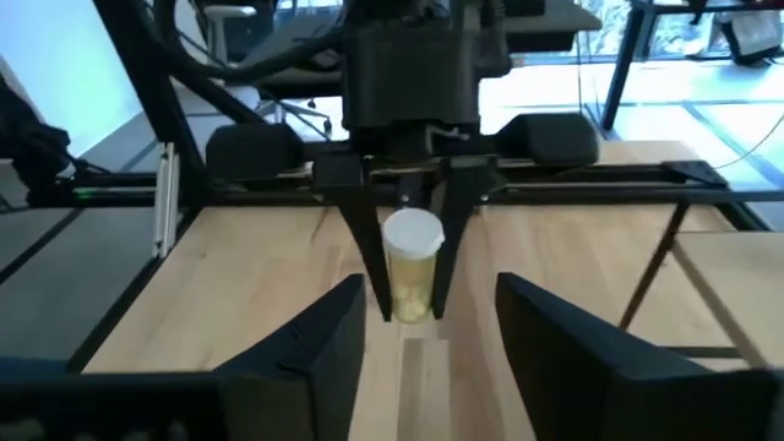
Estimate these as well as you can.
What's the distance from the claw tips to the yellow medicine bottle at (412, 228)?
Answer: approx. 2.7 in
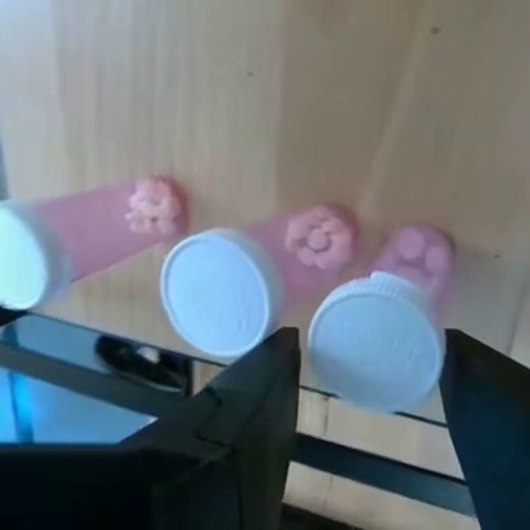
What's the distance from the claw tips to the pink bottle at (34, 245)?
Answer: approx. 3.3 in
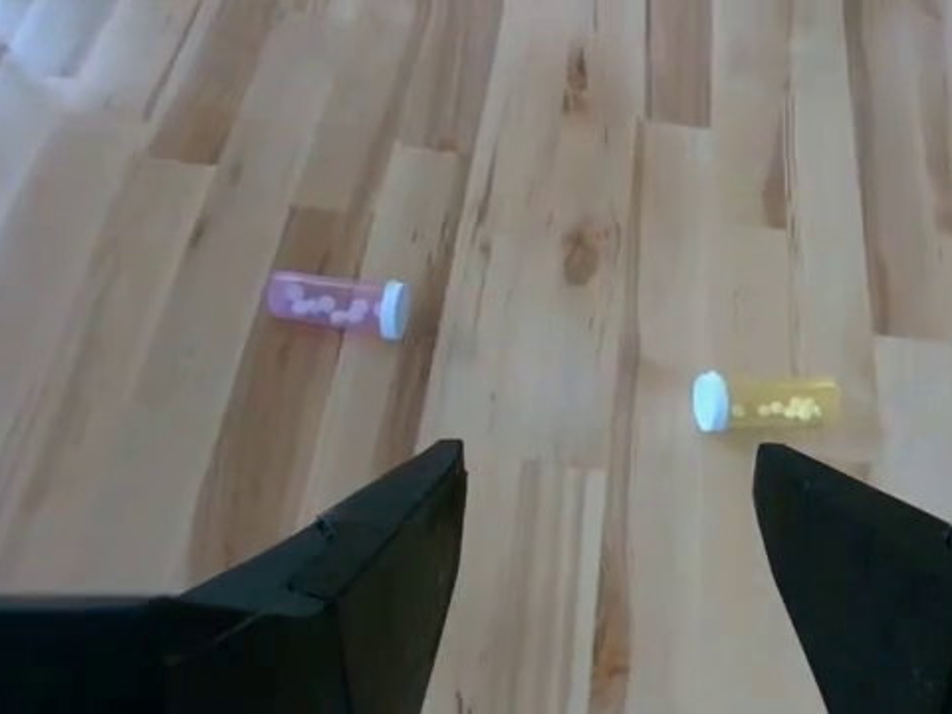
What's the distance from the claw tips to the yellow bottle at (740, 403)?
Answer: approx. 8.1 in
